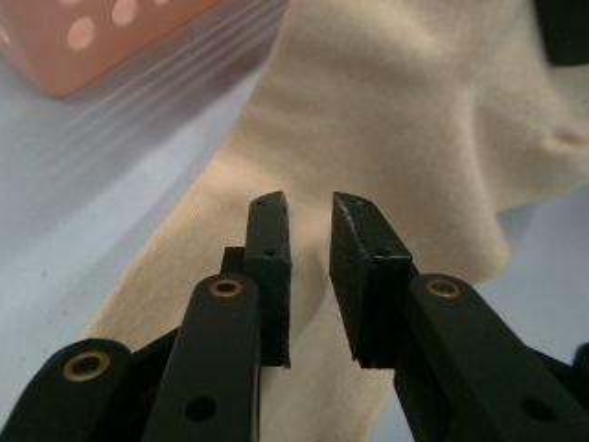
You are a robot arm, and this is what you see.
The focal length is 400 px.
Q1. So which is further, the surface at (547, 245) or the surface at (41, 203)?
A1. The farther one is the surface at (547, 245).

Q2. Say whether the surface at (8, 271) sits closer to the lens than the surface at (175, 142) does. (Y/N)
A2. Y.

Q3. Work out how far the surface at (87, 218) is from the camera's viewpoint. No need to be exact.
A3. Roughly 11 cm from the viewpoint.

Q4. Estimate the camera's range to the surface at (91, 306). No need to be exact.
A4. I'd estimate 10 cm.

Q5. Tell me how far into the scene the surface at (87, 269) sits, measured from the camera. No need to be exact.
A5. Somewhere near 10 cm.

Q6. What distance separates the surface at (8, 271) from the surface at (547, 245)? No need to be exact.
A6. They're about 18 cm apart.

Q7. Next, the distance between the surface at (91, 306) and the surface at (41, 203). No need to be exact.
A7. ~3 cm

